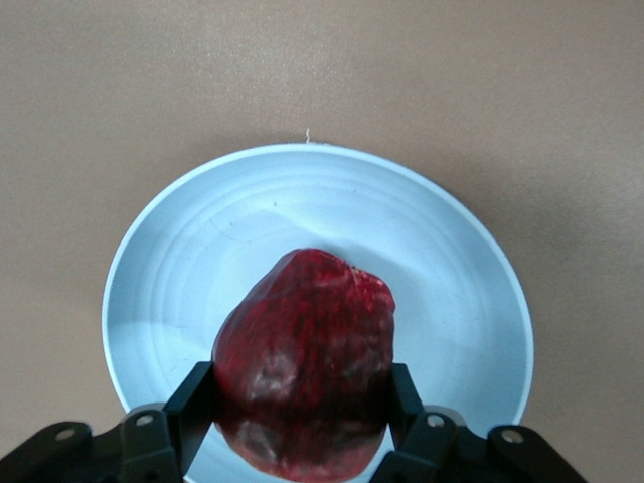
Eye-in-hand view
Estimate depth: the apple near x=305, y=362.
12.1 centimeters
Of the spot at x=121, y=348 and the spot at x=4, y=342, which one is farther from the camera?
the spot at x=4, y=342
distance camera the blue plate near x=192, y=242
18.5 centimeters
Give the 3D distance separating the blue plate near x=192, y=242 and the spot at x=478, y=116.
14.1 centimeters
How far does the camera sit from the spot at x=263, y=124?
17.7 centimeters
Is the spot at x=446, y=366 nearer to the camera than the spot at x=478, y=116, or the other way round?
the spot at x=478, y=116
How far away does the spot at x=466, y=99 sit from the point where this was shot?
16.5 centimeters
